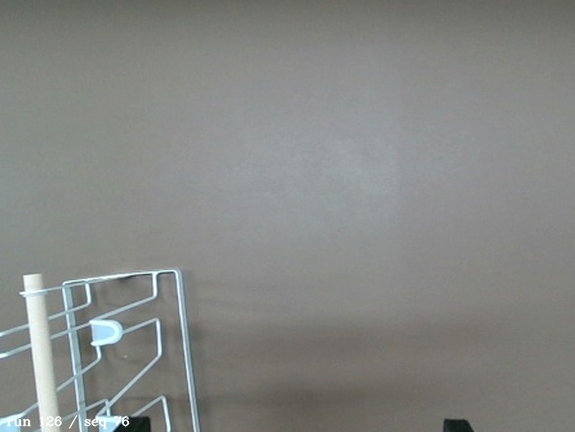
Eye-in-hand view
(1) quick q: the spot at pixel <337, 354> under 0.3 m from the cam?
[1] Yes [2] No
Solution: 2
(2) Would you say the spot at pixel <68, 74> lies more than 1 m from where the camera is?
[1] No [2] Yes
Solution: 1
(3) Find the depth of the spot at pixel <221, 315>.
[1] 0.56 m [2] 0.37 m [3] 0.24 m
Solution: 1
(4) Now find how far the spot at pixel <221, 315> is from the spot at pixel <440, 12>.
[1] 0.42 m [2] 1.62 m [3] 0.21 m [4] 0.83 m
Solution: 1
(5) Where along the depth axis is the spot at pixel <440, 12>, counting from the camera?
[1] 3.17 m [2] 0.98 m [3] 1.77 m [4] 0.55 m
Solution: 4
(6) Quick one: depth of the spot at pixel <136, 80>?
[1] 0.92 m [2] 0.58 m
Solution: 2
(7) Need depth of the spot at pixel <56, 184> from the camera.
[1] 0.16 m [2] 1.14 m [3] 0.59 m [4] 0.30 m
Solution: 3
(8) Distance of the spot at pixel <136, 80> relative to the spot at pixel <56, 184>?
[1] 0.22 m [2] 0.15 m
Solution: 2
